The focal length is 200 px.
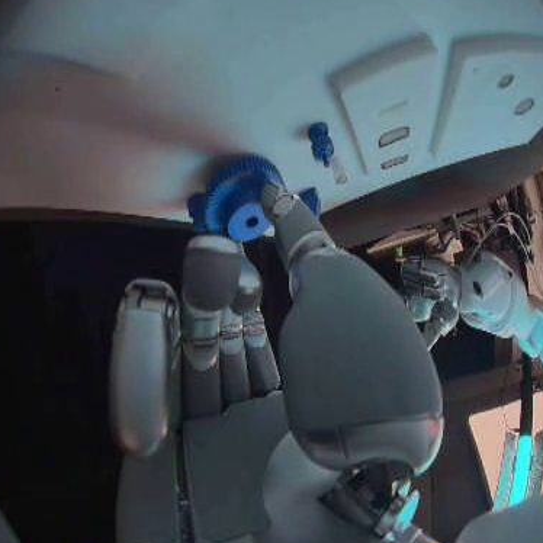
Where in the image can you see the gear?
(235, 201)

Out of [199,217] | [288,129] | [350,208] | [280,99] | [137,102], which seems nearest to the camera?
[137,102]

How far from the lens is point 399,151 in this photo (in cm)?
12.4

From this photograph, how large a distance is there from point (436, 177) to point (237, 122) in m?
0.246

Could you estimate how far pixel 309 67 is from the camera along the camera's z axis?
68mm

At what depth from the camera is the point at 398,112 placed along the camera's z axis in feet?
0.280

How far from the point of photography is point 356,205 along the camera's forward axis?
0.253 m

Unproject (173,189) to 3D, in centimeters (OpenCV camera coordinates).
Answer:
(-7.2, -4.8, 12.9)

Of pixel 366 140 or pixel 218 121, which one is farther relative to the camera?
pixel 366 140

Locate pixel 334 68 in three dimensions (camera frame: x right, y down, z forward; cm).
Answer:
(2.7, -7.4, 6.8)

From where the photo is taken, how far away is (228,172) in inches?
4.62

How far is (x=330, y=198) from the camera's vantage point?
0.215 meters

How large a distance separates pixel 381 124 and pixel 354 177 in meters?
0.083

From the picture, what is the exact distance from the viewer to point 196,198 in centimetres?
14.4

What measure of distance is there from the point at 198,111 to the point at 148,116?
0.077 feet

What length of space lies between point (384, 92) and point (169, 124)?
0.348ft

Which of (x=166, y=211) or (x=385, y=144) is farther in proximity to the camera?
(x=166, y=211)

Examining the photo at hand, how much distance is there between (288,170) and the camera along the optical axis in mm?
147
